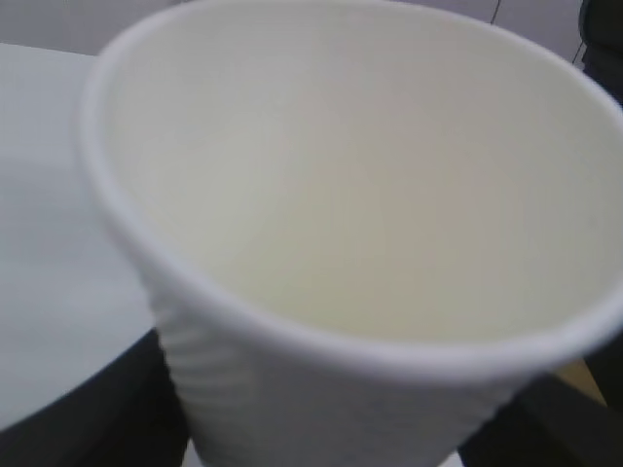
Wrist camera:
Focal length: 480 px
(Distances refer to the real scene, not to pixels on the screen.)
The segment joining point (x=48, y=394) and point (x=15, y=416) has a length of 1.4 centimetres.
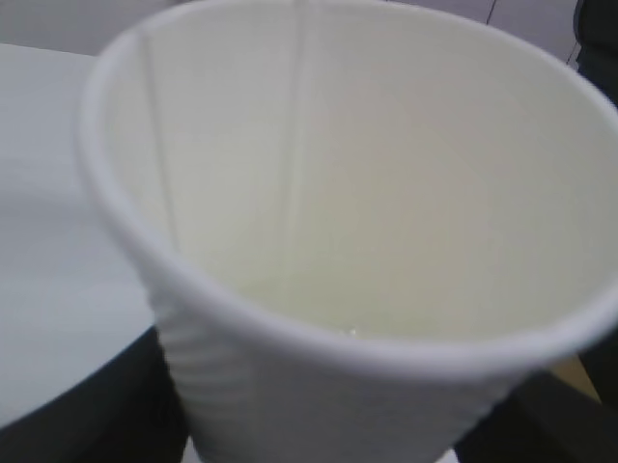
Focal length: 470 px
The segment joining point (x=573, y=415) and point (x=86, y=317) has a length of 22.2 centimetres.
